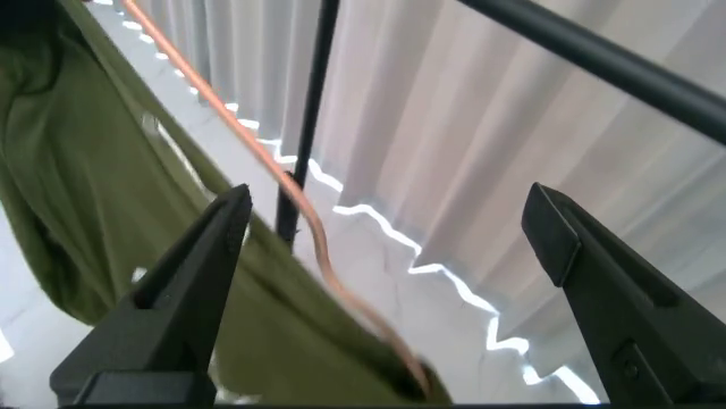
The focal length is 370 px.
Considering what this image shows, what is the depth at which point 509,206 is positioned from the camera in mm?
1169

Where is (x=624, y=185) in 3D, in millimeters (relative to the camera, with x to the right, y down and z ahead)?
(682, -49, 925)

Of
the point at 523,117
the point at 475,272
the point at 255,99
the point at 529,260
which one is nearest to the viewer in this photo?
the point at 523,117

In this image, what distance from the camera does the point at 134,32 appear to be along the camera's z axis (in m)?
2.171

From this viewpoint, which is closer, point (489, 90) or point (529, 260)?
point (489, 90)

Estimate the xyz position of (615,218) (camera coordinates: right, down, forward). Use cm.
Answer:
(68.6, 3.7, 96.4)

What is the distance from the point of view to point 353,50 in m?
1.296

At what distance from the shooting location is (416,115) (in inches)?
50.26

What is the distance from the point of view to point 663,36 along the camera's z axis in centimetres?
73.4

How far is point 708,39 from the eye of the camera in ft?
2.274

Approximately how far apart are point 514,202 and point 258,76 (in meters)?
1.207

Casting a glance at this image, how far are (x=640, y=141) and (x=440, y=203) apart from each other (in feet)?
2.116

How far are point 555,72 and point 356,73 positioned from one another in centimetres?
67.7

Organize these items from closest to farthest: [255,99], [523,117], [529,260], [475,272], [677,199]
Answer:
[677,199] < [523,117] < [529,260] < [475,272] < [255,99]

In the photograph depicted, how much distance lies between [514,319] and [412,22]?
1.049 meters

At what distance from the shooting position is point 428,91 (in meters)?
1.200

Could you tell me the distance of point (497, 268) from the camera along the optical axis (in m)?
1.307

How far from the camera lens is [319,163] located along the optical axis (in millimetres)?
1751

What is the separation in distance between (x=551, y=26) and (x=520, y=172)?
853mm

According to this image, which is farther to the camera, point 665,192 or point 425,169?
point 425,169

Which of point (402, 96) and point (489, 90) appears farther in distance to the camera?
point (402, 96)

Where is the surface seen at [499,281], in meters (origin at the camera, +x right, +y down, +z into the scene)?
(0.517, 0.280, 1.337)

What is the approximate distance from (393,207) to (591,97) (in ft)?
2.788
